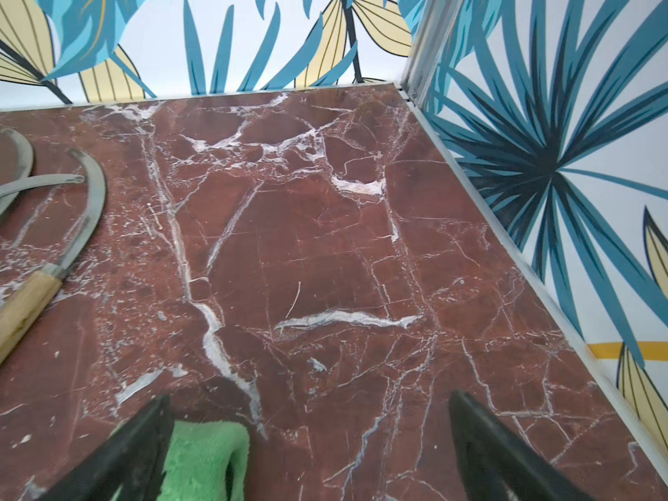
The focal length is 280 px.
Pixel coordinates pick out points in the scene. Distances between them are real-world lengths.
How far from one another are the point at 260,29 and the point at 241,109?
107mm

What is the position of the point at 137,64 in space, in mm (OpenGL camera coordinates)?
(-268, 237, -357)

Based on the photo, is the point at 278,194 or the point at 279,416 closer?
the point at 279,416

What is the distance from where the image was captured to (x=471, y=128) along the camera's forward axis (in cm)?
42.2

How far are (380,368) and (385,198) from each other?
17.6 cm

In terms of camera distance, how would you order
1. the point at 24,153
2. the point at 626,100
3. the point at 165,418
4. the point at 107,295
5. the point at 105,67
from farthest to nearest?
the point at 105,67, the point at 24,153, the point at 626,100, the point at 107,295, the point at 165,418

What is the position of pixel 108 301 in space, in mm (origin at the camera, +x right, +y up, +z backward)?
(-191, -40, -223)

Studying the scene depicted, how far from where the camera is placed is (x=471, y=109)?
41.6 centimetres

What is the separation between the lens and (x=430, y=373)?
0.239 meters

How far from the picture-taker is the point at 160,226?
0.876 feet

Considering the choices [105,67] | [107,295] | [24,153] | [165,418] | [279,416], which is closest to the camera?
[165,418]

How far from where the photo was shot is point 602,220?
0.958ft

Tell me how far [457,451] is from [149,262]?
0.867ft

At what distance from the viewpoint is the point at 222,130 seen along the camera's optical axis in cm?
35.0

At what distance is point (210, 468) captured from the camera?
0.444 ft

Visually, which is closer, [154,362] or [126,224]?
[154,362]

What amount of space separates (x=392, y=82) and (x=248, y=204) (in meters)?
0.360

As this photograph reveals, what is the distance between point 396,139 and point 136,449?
394 mm

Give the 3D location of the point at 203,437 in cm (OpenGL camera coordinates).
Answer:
(-7.2, -9.5, -14.9)

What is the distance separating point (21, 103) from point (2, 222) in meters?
0.216

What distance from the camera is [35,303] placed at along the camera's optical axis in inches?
7.84

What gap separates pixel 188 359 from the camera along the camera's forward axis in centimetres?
21.3

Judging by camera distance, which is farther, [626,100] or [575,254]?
[575,254]
